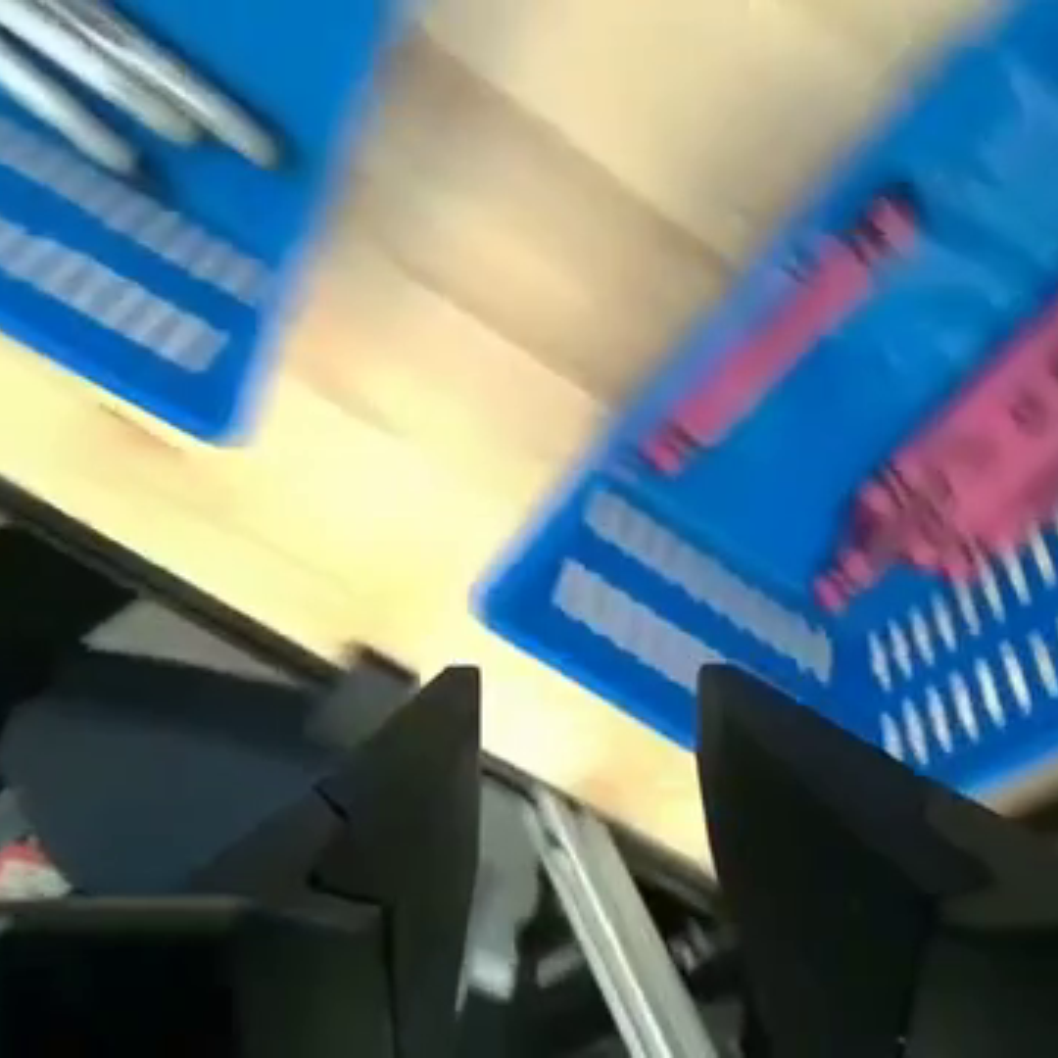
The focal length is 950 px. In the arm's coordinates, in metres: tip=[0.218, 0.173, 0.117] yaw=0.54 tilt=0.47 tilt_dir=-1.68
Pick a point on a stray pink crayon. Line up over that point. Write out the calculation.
Stray pink crayon: pixel (883, 236)
Where the gripper would land: (736, 241)
Gap right in the picture ≈ 0.028 m
Gap up in the picture ≈ 0.005 m
Picture right, in the arm's axes = (cos(yaw), sin(yaw)) = (cos(0.54), sin(0.54)) = (0.858, 0.514)
Picture up, in the arm's axes = (-sin(yaw), cos(yaw)) = (-0.514, 0.858)
Move = gap right × picture right + gap up × picture up = 0.028 × (0.858, 0.514) + 0.005 × (-0.514, 0.858) = (0.021, 0.019) m
Target = tip + move = (0.218, 0.173) + (0.021, 0.019) = (0.239, 0.192) m
Distance to move = √(0.021² + 0.019²) = 0.028 m
Lined up already (within 0.02 m)? 0.028 ≥ 0.02, so no
